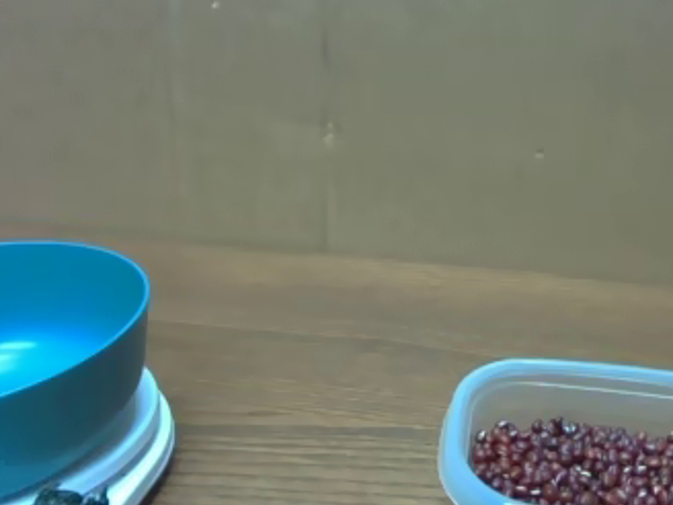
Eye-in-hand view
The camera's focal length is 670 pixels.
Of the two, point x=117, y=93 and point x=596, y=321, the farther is point x=117, y=93.
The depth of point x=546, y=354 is 47.8 cm.
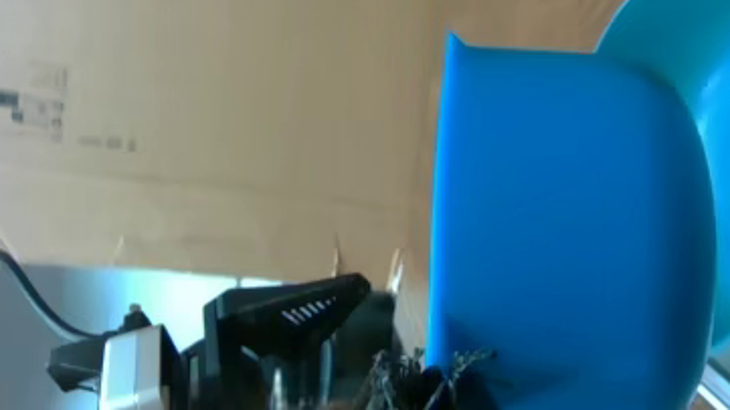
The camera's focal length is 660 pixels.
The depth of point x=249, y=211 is 105.3 cm.
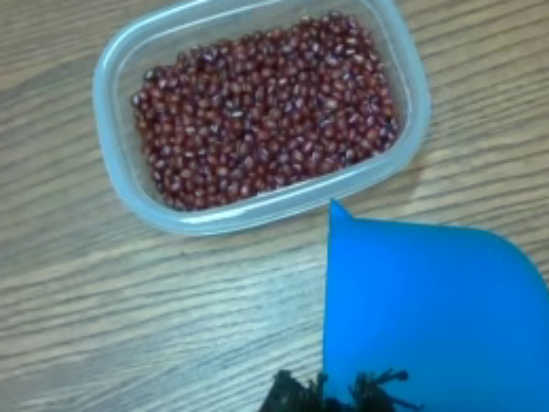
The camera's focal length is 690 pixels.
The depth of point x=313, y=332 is 38.4 cm.
